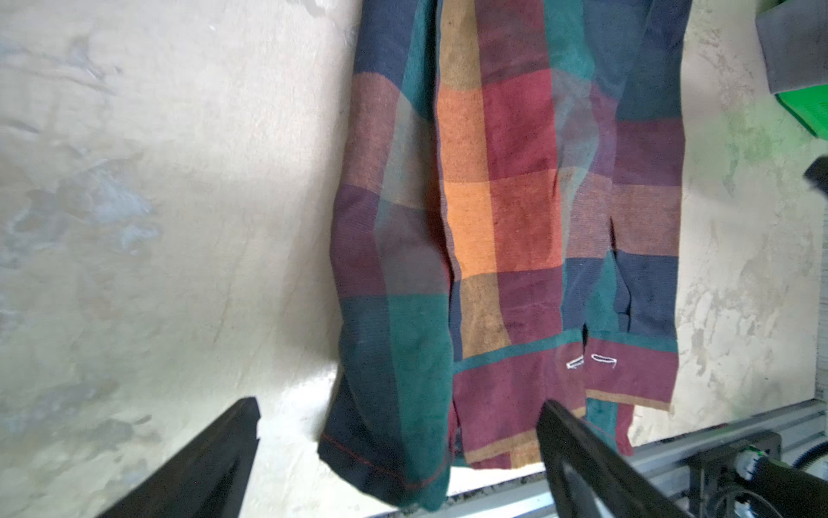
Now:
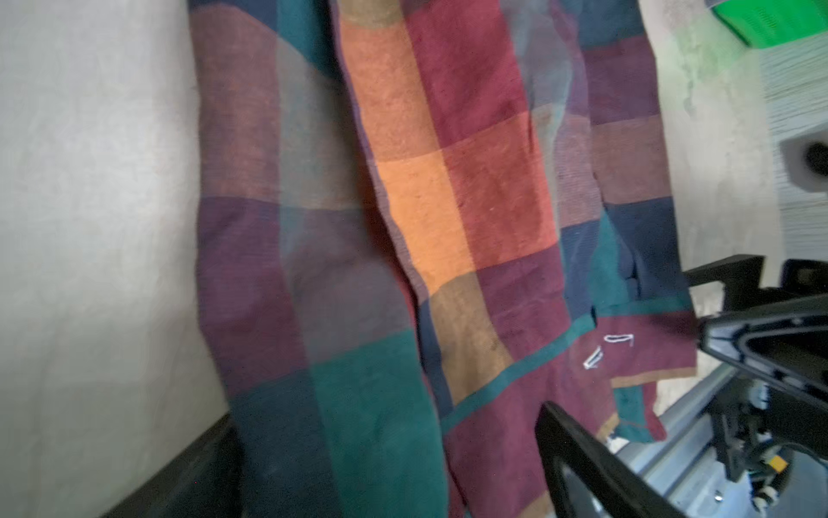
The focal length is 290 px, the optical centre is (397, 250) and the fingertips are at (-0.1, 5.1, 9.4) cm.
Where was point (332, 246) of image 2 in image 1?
[405, 230]
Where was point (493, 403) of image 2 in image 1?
[490, 366]
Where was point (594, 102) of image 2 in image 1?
[623, 166]
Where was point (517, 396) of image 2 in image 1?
[509, 368]
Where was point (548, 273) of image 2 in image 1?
[551, 286]
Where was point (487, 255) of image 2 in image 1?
[508, 263]
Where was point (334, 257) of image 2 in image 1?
[405, 237]
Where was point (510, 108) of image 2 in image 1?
[544, 163]
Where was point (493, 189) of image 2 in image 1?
[521, 217]
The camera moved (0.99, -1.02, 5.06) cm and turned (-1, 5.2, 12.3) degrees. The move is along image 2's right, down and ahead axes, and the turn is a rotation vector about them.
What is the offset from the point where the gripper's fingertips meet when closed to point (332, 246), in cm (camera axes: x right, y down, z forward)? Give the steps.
Same point in image 1: (405, 230)
Lens distortion: small
Without the rotation = (405, 230) rotated by (1, -5.2, -12.3) degrees = (374, 226)
Disparity in x = 374 − 332 = 42 px
Pixels from centre = 374 − 397 = -23 px
Depth = (focal length × move right − pixels from centre × move ahead) / disparity = (290 × 0.99 − (-23) × 5.06) / 42 = (287.1 − (-116.38)) / 42 = 403.48 / 42 = 9.6 cm
Right of the camera = (x − centre x) × depth / focal length = (332 − 397) × 9.6 / 290 = -2.2 cm
Down from the camera = (y − centre y) × depth / focal length = (246 − 250) × 9.6 / 290 = -0.1 cm
From the fingertips = (right, down, depth) − fingertips = (-2.2, -0.1, 9.6) − (-0.1, 5.1, 9.4) = (-2.1, -5.2, 0.2) cm
Would closing now pinch that exact spot? no
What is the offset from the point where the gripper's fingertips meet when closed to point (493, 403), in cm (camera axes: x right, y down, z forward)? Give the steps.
Same point in image 1: (490, 366)
Lens distortion: small
Without the rotation = (490, 366) rotated by (1, -5.2, -12.3) degrees = (482, 338)
Disparity in y = 338 − 403 = -65 px
Pixels from centre = 338 − 250 = 88 px
Depth = (focal length × move down − pixels from centre × move ahead) / disparity = (290 × (-1.02) − 88 × 5.06) / (-65) = (-295.8 − 445.28) / (-65) = -741.08 / (-65) = 11.4 cm
Right of the camera ≈ 3.8 cm
Down from the camera ≈ 5.6 cm
From the fingertips = (right, down, depth) − fingertips = (3.8, 5.6, 11.4) − (-0.1, 5.1, 9.4) = (3.9, 0.5, 2.0) cm
Would closing now pinch that exact spot? maybe
